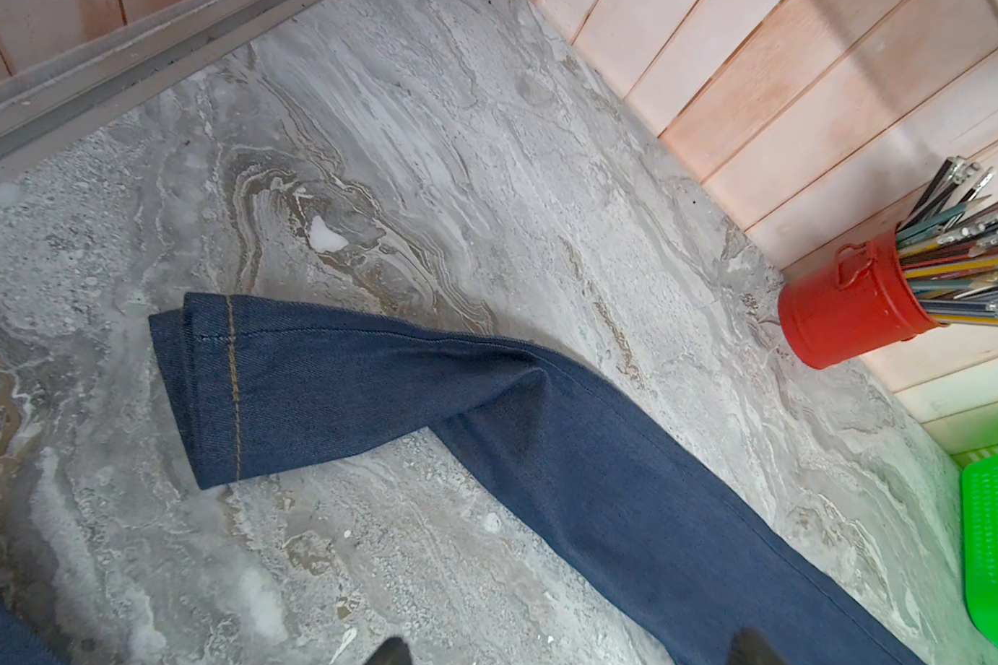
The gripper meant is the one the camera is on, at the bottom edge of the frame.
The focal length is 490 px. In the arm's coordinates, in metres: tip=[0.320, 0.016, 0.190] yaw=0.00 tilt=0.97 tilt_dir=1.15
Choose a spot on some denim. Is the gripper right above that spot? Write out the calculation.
Denim: pixel (292, 383)
Spot straight below the gripper: (376, 622)
Offset right in the picture ≈ -0.056 m
Offset up in the picture ≈ 0.101 m
Picture right, in the arm's axes = (cos(yaw), sin(yaw)) = (cos(0.00), sin(0.00)) = (1.000, 0.000)
Picture up, in the arm's axes = (-sin(yaw), cos(yaw)) = (0.000, 1.000)
Move = offset right * picture right + offset up * picture up = -0.056 * (1.000, 0.000) + 0.101 * (0.000, 1.000) = (-0.056, 0.101) m
New position = tip + move = (0.320, 0.016) + (-0.056, 0.101) = (0.264, 0.117) m
Length of the move = sqrt((-0.056)^2 + 0.101^2) = 0.115 m
Lined up (within 0.02 m)? 0.115 >= 0.02, so no
